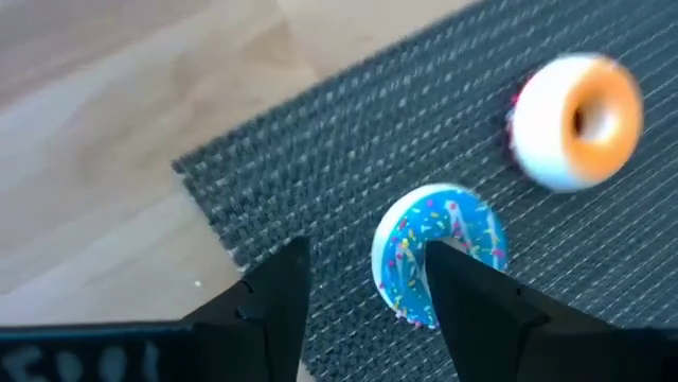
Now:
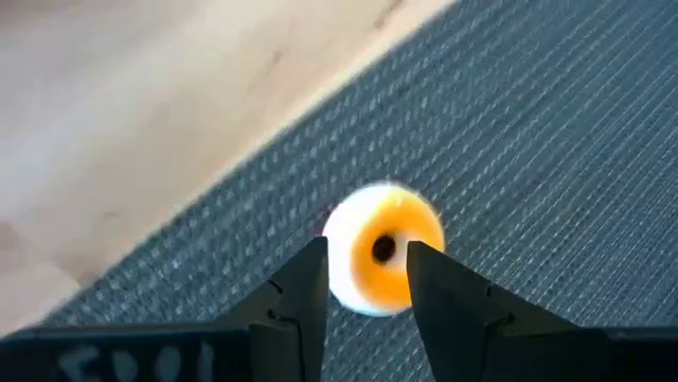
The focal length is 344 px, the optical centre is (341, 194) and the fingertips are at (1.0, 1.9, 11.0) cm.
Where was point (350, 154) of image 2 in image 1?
[565, 21]
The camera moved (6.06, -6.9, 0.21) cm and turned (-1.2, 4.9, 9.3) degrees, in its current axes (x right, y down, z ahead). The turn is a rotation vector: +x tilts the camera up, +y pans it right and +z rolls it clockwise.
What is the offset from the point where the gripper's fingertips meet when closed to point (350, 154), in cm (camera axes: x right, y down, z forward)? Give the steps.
Match in image 1: (565, 21)
Lens distortion: small
Without the rotation = (565, 21) rotated by (1.2, -4.9, -9.3) degrees = (498, -10)
Shift in y = -10 − 154 = -164 px
Pixels from centre = -10 − 194 = -204 px
Depth = (focal length × move down − pixels from centre × move ahead) ÷ shift = (344 × (-6.9) − (-204) × 0.21) ÷ (-164) = (-2373.6 − (-42.84)) ÷ (-164) = -2330.76 ÷ (-164) = 14.2 cm
Right of the camera = (x − centre x) × depth ÷ focal length = (350 − 341) × 14.2 ÷ 344 = 0.4 cm
Down from the camera = (y − centre y) × depth ÷ focal length = (154 − 194) × 14.2 ÷ 344 = -1.7 cm
Offset = (right, down, depth) − fingertips = (0.4, -1.7, 14.2) − (1.0, 1.9, 11.0) = (-0.6, -3.6, 3.2) cm
Between the fingers? no
